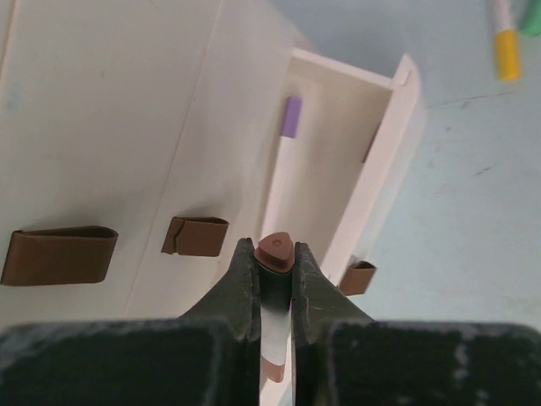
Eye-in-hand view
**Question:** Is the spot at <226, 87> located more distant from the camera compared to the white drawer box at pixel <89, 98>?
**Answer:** yes

